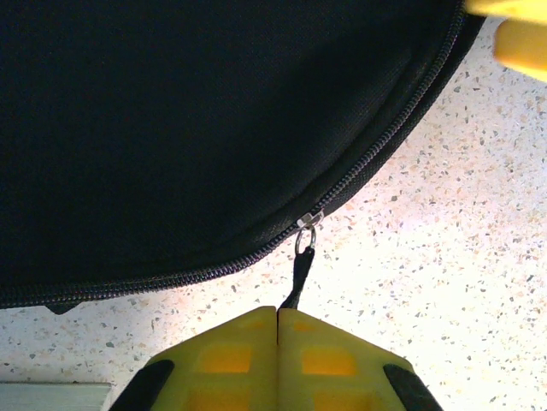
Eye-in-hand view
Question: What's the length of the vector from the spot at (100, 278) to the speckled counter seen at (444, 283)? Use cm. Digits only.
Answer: 18.9

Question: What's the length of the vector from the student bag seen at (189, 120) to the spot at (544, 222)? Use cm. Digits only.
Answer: 22.3

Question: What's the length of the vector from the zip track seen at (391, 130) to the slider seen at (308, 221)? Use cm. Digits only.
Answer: 4.6

